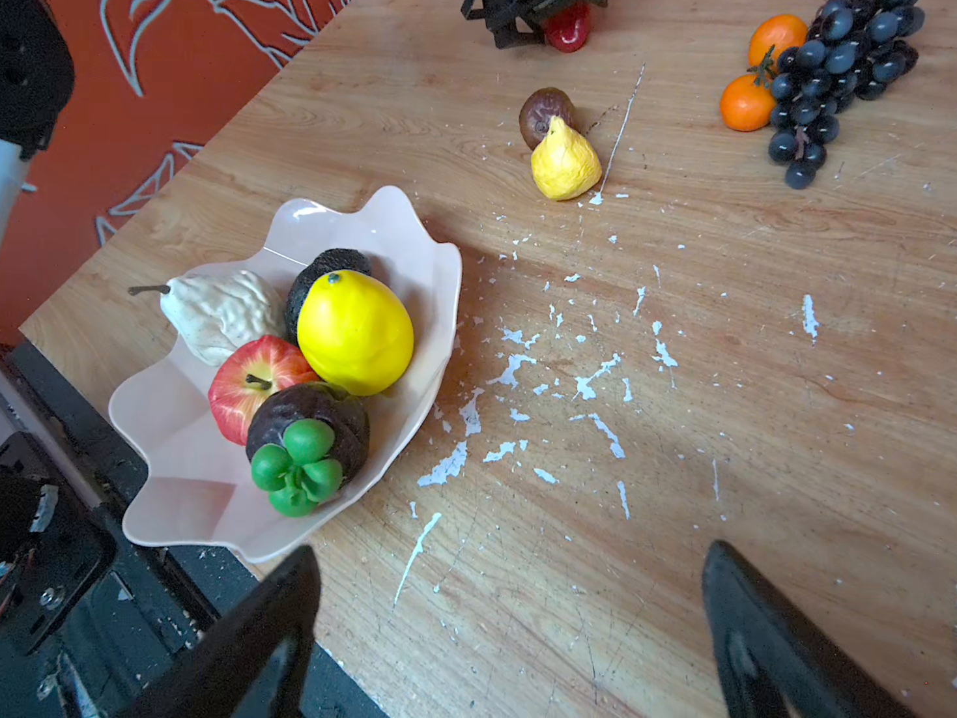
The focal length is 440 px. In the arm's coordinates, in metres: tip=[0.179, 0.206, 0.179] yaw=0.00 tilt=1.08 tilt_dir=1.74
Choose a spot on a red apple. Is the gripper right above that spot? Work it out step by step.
Red apple: at (264, 366)
Spot straight below the gripper: (606, 598)
Offset right in the image ≈ -0.190 m
Offset up in the image ≈ 0.118 m
Image right, in the arm's axes = (cos(yaw), sin(yaw)) = (cos(0.00), sin(0.00)) = (1.000, 0.000)
Image up, in the arm's axes = (-sin(yaw), cos(yaw)) = (0.000, 1.000)
Move = offset right × image right + offset up × image up = -0.190 × (1.000, 0.000) + 0.118 × (0.000, 1.000) = (-0.190, 0.118) m
Target = tip + move = (0.179, 0.206) + (-0.190, 0.118) = (-0.011, 0.324) m
Distance to move = √((-0.190)² + 0.118²) = 0.224 m
Lined up (within 0.02 m)? 0.224 ≥ 0.02, so no
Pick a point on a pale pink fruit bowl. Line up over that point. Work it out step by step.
Pale pink fruit bowl: at (199, 502)
Spot straight below the gripper: (606, 598)
Offset right in the image ≈ -0.236 m
Offset up in the image ≈ 0.050 m
Image right, in the arm's axes = (cos(yaw), sin(yaw)) = (cos(0.00), sin(0.00)) = (1.000, 0.000)
Image up, in the arm's axes = (-sin(yaw), cos(yaw)) = (0.000, 1.000)
Move = offset right × image right + offset up × image up = -0.236 × (1.000, 0.000) + 0.050 × (0.000, 1.000) = (-0.236, 0.050) m
Target = tip + move = (0.179, 0.206) + (-0.236, 0.050) = (-0.057, 0.256) m
Distance to move = √((-0.236)² + 0.050²) = 0.241 m
Lined up before moving (within 0.02 m)? 0.241 ≥ 0.02, so no
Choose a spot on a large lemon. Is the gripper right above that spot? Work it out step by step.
Large lemon: at (355, 331)
Spot straight below the gripper: (606, 598)
Offset right in the image ≈ -0.123 m
Offset up in the image ≈ 0.127 m
Image right, in the arm's axes = (cos(yaw), sin(yaw)) = (cos(0.00), sin(0.00)) = (1.000, 0.000)
Image up, in the arm's axes = (-sin(yaw), cos(yaw)) = (0.000, 1.000)
Move = offset right × image right + offset up × image up = -0.123 × (1.000, 0.000) + 0.127 × (0.000, 1.000) = (-0.123, 0.127) m
Target = tip + move = (0.179, 0.206) + (-0.123, 0.127) = (0.056, 0.333) m
Distance to move = √((-0.123)² + 0.127²) = 0.177 m
Lined up (within 0.02 m)? 0.177 ≥ 0.02, so no
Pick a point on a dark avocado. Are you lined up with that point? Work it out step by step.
Dark avocado: at (333, 255)
Spot straight below the gripper: (606, 598)
Offset right in the image ≈ -0.166 m
Offset up in the image ≈ 0.204 m
Image right, in the arm's axes = (cos(yaw), sin(yaw)) = (cos(0.00), sin(0.00)) = (1.000, 0.000)
Image up, in the arm's axes = (-sin(yaw), cos(yaw)) = (0.000, 1.000)
Move = offset right × image right + offset up × image up = -0.166 × (1.000, 0.000) + 0.204 × (0.000, 1.000) = (-0.166, 0.204) m
Target = tip + move = (0.179, 0.206) + (-0.166, 0.204) = (0.013, 0.410) m
Distance to move = √((-0.166)² + 0.204²) = 0.263 m
Lined up (within 0.02 m)? 0.263 ≥ 0.02, so no
